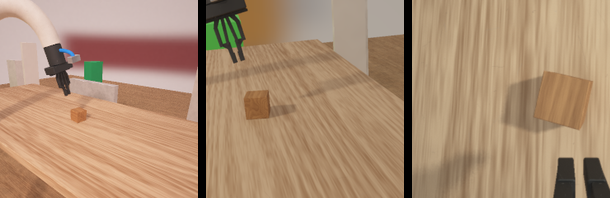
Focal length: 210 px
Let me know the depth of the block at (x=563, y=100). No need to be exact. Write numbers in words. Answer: two hundred six millimetres
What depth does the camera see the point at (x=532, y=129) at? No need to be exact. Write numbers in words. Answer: two hundred seventy-eight millimetres
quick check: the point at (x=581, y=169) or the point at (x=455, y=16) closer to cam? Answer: the point at (x=581, y=169)
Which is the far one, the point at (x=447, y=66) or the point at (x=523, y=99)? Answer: the point at (x=447, y=66)
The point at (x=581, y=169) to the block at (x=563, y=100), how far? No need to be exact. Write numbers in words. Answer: one hundred two millimetres
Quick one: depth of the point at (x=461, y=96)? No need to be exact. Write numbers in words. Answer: three hundred twenty-one millimetres
